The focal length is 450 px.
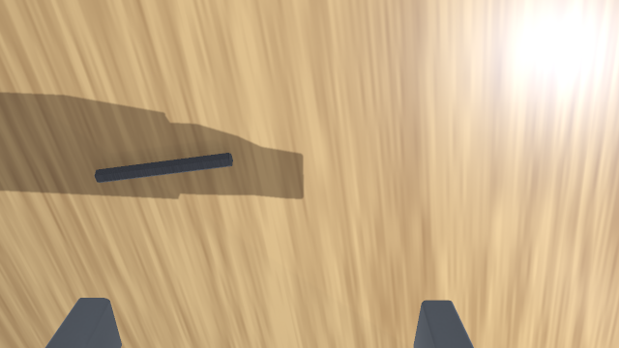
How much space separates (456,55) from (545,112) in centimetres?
4.5

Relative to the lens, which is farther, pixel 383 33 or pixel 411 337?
pixel 411 337

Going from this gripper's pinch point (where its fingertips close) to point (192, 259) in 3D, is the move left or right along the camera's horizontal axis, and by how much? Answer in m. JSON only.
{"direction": "left", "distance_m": 0.047}

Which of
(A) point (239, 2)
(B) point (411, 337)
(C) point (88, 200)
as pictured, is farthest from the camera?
(B) point (411, 337)

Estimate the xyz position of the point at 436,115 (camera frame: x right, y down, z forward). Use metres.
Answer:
(0.053, -0.024, 0.186)

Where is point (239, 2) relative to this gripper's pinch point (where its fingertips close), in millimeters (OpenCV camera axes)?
(-14, -110, 37)

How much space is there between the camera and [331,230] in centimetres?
21.5

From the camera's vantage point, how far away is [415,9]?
0.168m

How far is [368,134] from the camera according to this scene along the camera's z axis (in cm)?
19.2

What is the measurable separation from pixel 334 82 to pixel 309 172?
4.3cm

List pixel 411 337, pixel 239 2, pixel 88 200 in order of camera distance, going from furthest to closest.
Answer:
pixel 411 337 > pixel 88 200 > pixel 239 2

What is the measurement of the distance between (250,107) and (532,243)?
14.6 cm

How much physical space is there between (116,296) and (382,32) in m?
0.193

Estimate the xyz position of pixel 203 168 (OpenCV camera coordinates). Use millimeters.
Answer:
(-47, -2, 197)

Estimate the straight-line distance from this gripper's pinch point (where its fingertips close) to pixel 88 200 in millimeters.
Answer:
129

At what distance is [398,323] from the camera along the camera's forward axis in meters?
0.240

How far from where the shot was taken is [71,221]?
0.222 meters

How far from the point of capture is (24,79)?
0.189 metres

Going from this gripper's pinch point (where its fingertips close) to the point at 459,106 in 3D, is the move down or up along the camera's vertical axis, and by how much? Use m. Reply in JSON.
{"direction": "up", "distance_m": 0.072}

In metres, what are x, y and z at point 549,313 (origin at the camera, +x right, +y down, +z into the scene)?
(0.124, 0.072, 0.231)

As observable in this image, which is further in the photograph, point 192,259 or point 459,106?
point 192,259

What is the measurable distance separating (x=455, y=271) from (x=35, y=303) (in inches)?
8.93

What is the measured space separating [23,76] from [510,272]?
0.239m

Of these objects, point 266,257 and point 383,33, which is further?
point 266,257

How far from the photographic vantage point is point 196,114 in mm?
192

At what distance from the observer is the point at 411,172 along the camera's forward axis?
0.652 feet

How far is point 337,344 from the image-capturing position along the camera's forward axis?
9.82 inches
